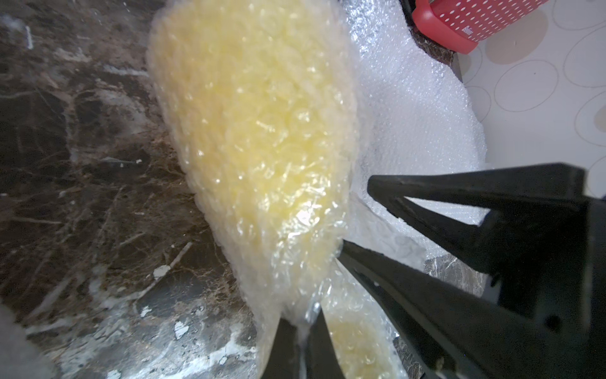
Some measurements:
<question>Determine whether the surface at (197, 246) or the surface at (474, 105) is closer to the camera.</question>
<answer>surface at (197, 246)</answer>
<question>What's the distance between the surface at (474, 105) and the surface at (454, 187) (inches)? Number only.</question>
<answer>26.0</answer>
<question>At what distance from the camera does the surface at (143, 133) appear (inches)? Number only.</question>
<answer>5.7</answer>
